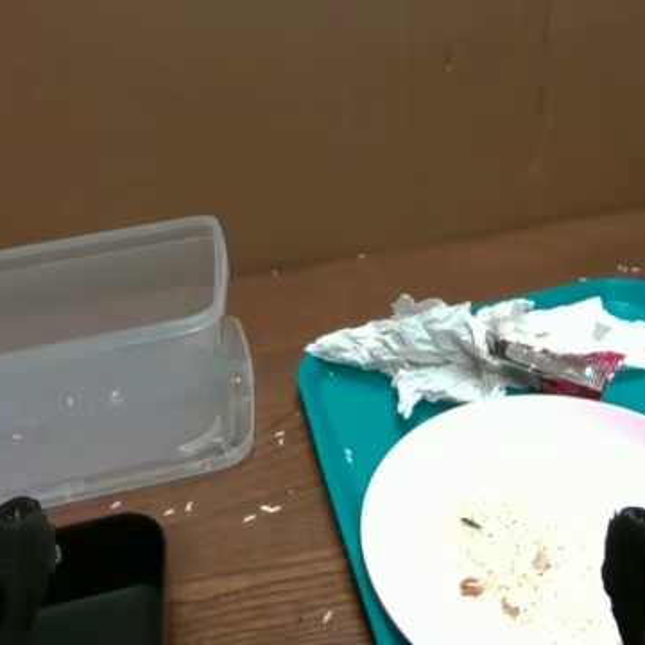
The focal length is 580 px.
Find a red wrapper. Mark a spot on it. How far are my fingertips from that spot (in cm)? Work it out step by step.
Where the fingertips would meet: at (324, 530), depth ≈ 9.5 cm
Red wrapper: at (576, 375), depth ≈ 34.1 cm
Forward = object depth - fingertip depth = 34.1 - 9.5 = 24.6 cm
Right of the fingertips ≈ 14.6 cm
Down from the fingertips ≈ -0.4 cm
Distance = √(forward² + right² + down²) = √(24.6² + 14.6² + (-0.4)²) = 28.6 cm
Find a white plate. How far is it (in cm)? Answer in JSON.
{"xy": [576, 448], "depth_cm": 32.1}
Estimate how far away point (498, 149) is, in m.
0.598
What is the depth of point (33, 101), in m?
0.504
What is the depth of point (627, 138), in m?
0.618
